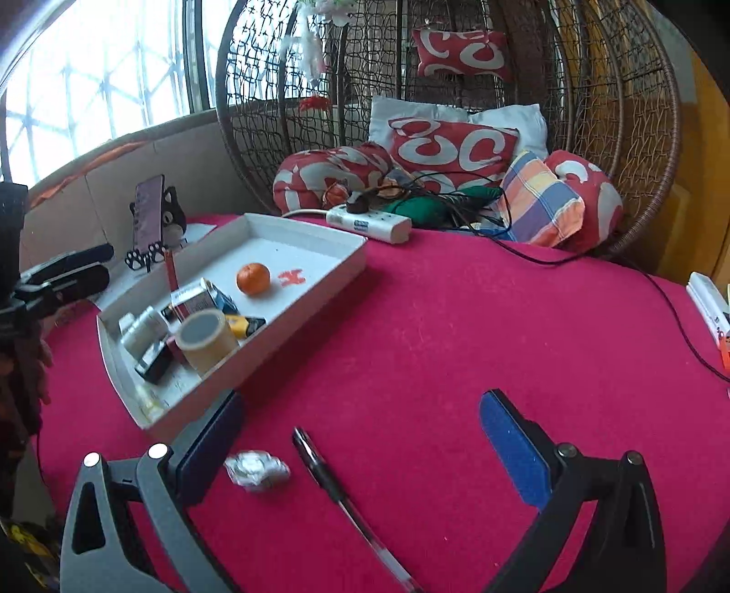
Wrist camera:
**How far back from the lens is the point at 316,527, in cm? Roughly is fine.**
13 centimeters.

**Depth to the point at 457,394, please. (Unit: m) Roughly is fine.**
0.20 meters.

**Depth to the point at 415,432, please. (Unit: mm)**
183 millimeters.

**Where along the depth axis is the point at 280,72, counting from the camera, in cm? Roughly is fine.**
55 centimeters.

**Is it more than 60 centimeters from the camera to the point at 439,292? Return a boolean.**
False

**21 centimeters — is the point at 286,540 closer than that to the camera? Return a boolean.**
True

